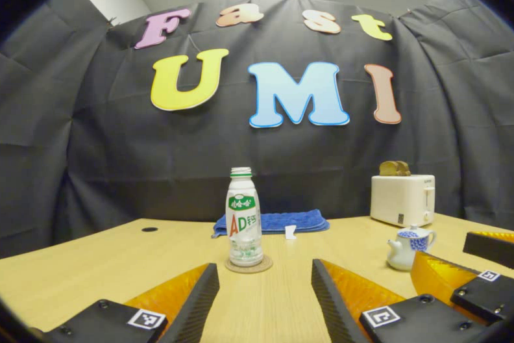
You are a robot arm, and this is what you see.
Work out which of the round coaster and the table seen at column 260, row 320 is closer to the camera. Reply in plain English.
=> Checking the round coaster against the table, the one with less depth is the table.
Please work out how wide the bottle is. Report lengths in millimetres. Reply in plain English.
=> The real width of the bottle is roughly 61 millimeters.
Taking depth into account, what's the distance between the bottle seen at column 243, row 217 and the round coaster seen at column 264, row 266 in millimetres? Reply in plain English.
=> distance from the bottle to the round coaster is roughly 121 millimeters
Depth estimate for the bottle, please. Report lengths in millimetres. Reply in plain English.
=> Measured from the camera, the bottle is 351 millimeters away.
